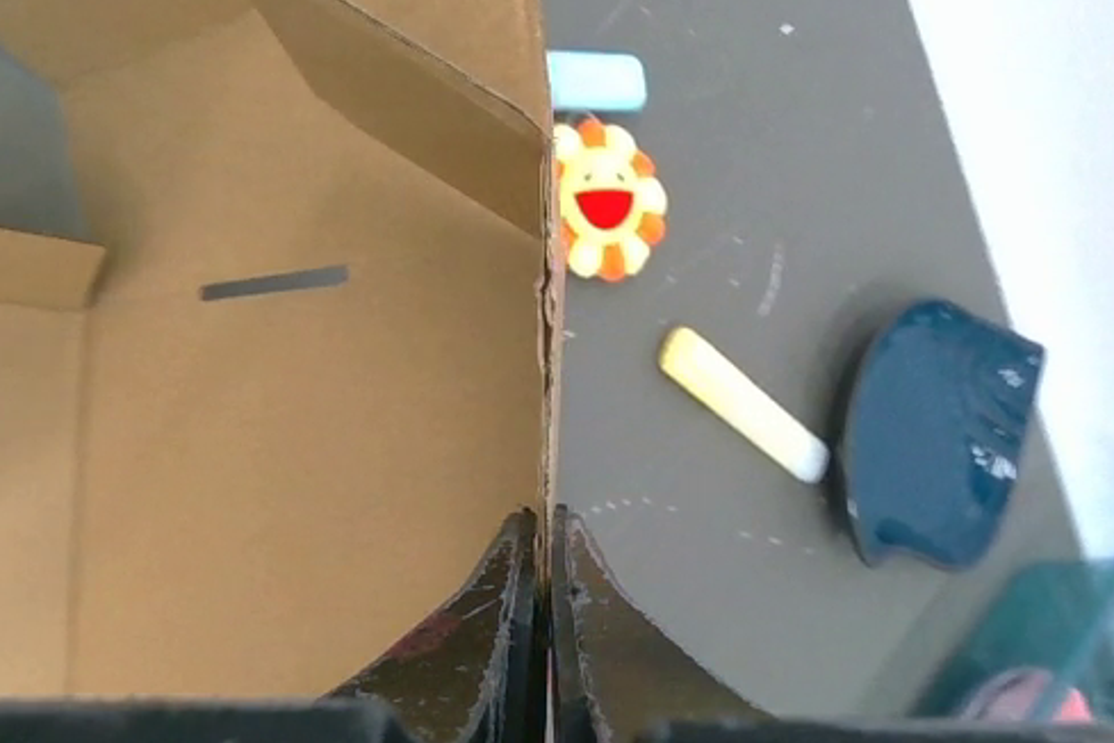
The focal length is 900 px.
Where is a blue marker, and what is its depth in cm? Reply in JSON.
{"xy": [586, 80], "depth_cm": 37.3}
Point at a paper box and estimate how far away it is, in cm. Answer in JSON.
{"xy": [192, 452], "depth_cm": 22.4}
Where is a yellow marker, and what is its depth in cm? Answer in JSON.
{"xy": [698, 368], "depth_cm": 41.1}
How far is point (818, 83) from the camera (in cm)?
48.6
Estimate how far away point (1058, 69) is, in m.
0.518
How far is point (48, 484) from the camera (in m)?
0.256
